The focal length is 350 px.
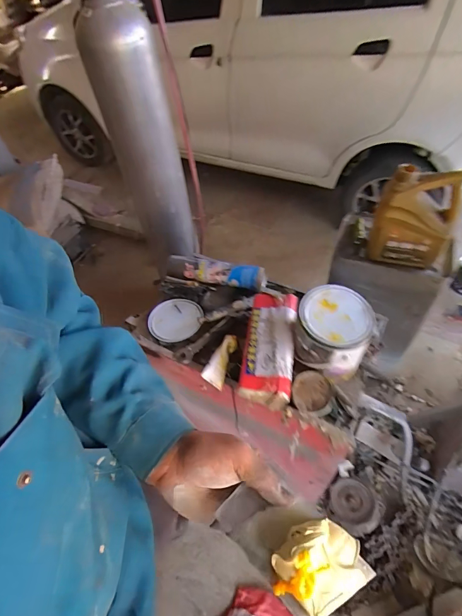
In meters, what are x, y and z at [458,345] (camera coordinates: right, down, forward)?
(1.037, 0.171, 1.612)

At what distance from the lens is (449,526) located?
3.829 ft

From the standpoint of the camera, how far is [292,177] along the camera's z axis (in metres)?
2.087

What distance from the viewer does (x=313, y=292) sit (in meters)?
0.738

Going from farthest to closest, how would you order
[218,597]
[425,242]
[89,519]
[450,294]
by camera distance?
[450,294]
[218,597]
[425,242]
[89,519]

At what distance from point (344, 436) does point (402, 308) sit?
60.3cm

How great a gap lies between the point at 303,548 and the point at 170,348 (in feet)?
2.093

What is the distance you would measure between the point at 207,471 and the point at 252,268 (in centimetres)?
66.6

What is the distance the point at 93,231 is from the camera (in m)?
2.298

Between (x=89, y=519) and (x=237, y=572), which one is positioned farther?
(x=237, y=572)

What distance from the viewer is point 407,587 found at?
1.121 meters

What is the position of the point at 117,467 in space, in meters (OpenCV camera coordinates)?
(-0.124, 0.174, 0.386)

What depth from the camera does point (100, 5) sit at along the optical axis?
3.211ft

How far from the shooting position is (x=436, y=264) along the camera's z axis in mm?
1084

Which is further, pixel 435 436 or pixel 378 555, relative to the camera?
pixel 435 436

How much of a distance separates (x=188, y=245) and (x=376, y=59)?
1087 mm

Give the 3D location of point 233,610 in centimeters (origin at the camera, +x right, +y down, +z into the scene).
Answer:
(0.9, 93.8, 109.9)

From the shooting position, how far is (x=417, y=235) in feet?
3.354

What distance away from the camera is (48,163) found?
194.5 cm

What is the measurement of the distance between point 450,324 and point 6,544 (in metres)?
1.925

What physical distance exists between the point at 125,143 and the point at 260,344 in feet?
3.153

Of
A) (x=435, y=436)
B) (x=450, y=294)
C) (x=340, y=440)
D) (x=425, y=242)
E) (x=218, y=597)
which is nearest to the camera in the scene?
(x=340, y=440)

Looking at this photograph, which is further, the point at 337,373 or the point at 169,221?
the point at 169,221
